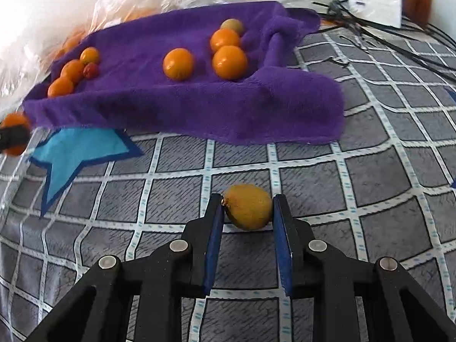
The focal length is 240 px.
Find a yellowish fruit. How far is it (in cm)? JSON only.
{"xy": [248, 206], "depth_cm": 10.7}
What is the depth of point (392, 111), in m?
0.16
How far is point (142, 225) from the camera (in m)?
0.13
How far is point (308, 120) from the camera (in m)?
0.15
